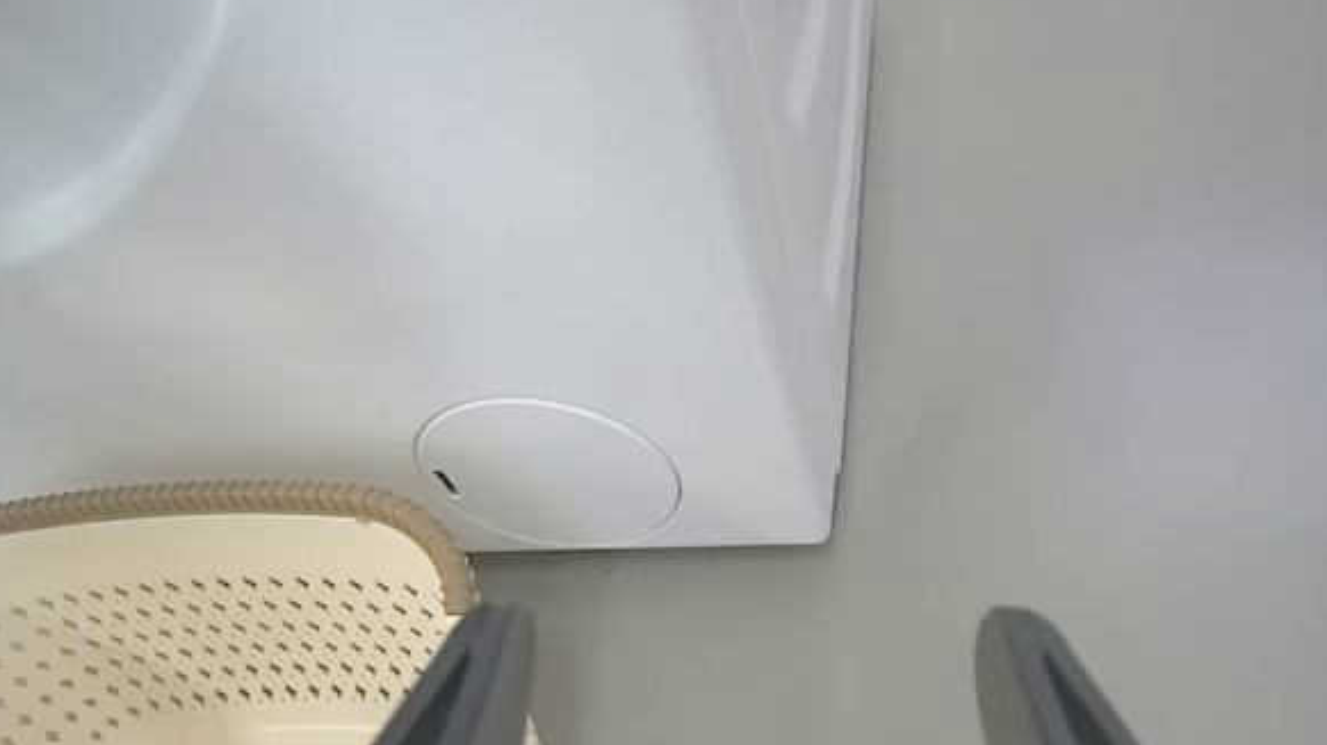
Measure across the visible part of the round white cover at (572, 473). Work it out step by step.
True span ≈ 9.9 cm
Opposite edges: (425, 473), (676, 473)
Span in the image = 676 − 425 = 251 px
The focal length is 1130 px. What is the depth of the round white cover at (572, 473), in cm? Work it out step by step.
Distance = focal length × true span ÷ span in the image = 1130 × 9.9 ÷ 251 = 44.6 cm
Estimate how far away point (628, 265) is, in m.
0.329
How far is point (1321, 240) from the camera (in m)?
0.509
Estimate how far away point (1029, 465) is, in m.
0.473
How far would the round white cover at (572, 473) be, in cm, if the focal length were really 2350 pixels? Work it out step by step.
Distance = focal length × true span ÷ span in the image = 2350 × 9.9 ÷ 251 = 92.7 cm
